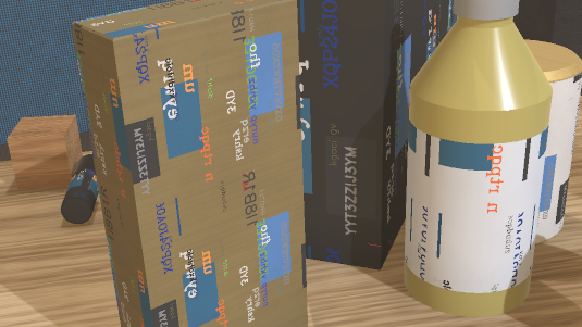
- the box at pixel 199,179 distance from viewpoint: 32.9cm
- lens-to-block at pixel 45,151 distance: 56.1cm
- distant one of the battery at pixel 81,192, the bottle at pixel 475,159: the battery
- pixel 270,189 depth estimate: 35.6cm
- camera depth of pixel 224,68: 32.0cm
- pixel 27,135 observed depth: 56.0cm
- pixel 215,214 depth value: 34.1cm
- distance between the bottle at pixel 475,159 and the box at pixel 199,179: 13.4cm
